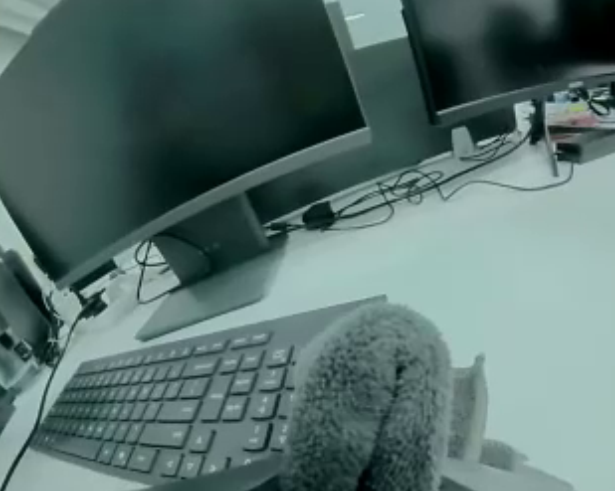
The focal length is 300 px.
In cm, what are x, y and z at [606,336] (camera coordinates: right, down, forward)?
(16.9, 4.6, 11.5)

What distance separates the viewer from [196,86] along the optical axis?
317 mm

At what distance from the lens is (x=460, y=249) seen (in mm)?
262

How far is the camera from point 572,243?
19.9 centimetres

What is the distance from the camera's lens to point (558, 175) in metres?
0.32

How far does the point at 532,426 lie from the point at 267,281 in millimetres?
305

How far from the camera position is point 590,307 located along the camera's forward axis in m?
0.14

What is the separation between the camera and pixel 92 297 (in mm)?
580

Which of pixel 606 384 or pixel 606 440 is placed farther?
pixel 606 384

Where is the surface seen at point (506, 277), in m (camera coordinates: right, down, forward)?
(0.153, 0.021, 0.200)

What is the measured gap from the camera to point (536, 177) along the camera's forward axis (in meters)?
0.34

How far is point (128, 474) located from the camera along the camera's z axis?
0.16 m

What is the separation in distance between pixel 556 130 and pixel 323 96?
468 mm

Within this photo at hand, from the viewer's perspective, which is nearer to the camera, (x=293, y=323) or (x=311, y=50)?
(x=293, y=323)

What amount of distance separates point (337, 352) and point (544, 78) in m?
0.52

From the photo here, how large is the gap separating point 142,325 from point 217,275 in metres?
0.15

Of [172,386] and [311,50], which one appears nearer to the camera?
[172,386]
